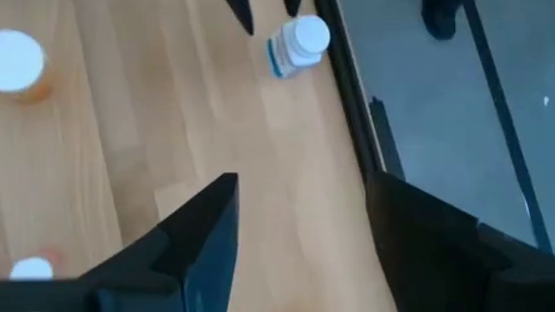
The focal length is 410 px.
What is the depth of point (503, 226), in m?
1.611
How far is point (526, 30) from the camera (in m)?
1.794
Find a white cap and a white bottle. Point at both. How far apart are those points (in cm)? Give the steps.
White cap: pixel (9, 59), depth: about 28.6 cm
White bottle: pixel (297, 45), depth: about 40.1 cm
Gap across the image: about 21.8 cm
Depth gap = 40.1 - 28.6 = 11.5 cm
Distance = sqrt(gap across the image^2 + depth gap^2) = sqrt(21.8^2 + 11.5^2) = 24.6 cm
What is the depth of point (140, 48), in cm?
42.8
